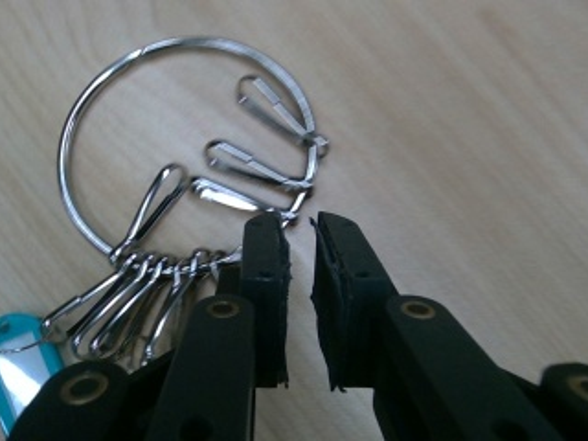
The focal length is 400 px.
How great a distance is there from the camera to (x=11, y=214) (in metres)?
0.125

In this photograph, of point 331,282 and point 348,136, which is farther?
point 348,136

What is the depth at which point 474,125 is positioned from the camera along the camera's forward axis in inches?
6.14

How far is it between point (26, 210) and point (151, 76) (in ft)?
0.209

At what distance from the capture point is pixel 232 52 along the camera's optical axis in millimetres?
148

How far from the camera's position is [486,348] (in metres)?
0.140

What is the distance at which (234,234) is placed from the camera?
0.443 ft

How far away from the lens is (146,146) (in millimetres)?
137

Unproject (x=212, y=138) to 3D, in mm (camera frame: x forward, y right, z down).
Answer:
(141, -29, -29)

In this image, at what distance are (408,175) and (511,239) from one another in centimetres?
4.3

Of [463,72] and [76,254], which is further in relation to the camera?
[463,72]

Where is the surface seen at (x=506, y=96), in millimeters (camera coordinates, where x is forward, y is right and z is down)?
(160, 82, -48)

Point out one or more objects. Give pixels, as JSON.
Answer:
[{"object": "key ring", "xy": [151, 111]}]

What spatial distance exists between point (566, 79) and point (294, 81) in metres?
0.109

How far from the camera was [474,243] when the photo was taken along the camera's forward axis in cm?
14.7

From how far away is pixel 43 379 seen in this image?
0.113 meters

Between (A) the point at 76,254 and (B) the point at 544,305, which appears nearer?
(A) the point at 76,254

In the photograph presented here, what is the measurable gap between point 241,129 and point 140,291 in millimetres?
66
